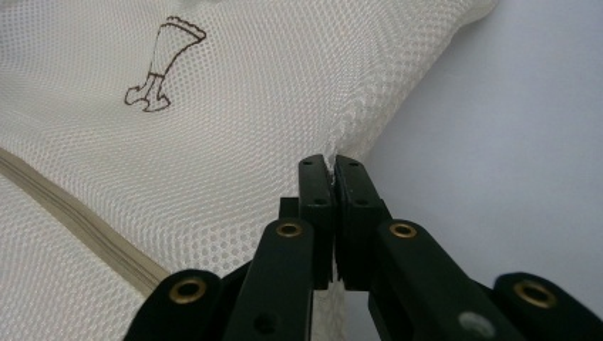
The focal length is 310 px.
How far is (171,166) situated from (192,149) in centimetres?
1.6

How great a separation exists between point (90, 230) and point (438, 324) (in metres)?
0.18

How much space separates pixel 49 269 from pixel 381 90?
18.4 centimetres

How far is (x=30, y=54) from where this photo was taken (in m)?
0.27

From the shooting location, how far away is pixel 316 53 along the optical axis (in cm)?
18.0

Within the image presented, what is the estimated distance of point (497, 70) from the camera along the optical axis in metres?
0.17

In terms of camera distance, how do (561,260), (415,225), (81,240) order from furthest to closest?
(81,240) → (561,260) → (415,225)

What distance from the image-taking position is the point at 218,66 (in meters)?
0.21

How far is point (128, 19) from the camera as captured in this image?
0.847 ft

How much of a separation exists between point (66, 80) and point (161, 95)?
104 millimetres

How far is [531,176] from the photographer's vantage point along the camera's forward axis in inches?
5.38

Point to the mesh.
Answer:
[233, 112]

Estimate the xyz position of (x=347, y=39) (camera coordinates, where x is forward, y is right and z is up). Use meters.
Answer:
(0.168, 0.025, 0.072)

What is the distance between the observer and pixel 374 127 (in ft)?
0.40

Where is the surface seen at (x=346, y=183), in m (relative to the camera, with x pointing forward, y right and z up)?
(0.088, 0.013, -0.004)

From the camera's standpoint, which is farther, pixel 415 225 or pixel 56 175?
pixel 56 175

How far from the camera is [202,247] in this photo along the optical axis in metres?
0.13

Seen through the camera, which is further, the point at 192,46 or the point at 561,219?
the point at 192,46
